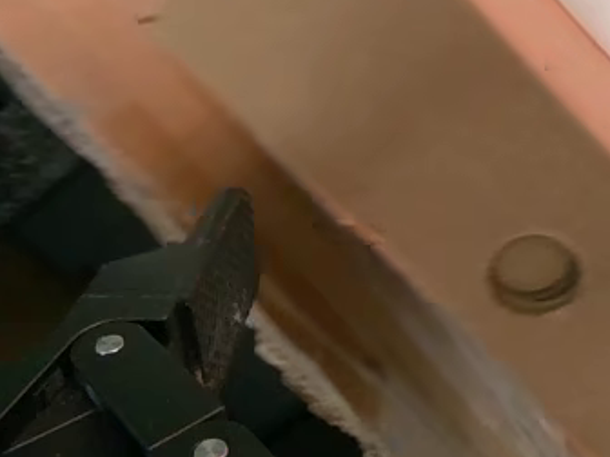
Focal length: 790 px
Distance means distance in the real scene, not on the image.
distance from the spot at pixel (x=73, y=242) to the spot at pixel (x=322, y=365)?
The 3D distance between the spot at pixel (x=73, y=242) and the spot at pixel (x=322, y=365) comes to 287 mm.

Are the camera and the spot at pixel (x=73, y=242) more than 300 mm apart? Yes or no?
Yes

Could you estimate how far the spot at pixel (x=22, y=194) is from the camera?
The distance between the camera and the spot at pixel (x=22, y=194) comes out to 381 mm.

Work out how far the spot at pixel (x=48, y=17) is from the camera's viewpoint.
Looking through the camera, the spot at pixel (x=48, y=17) is about 224 mm away.

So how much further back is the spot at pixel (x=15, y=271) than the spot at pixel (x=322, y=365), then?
Seen from the camera, the spot at pixel (x=15, y=271) lies further off than the spot at pixel (x=322, y=365) by about 255 mm.

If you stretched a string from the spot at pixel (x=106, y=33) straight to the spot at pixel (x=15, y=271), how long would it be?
The vector from the spot at pixel (x=106, y=33) to the spot at pixel (x=15, y=271) has a length of 280 mm.

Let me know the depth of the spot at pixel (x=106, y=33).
The depth of the spot at pixel (x=106, y=33) is 243 mm.

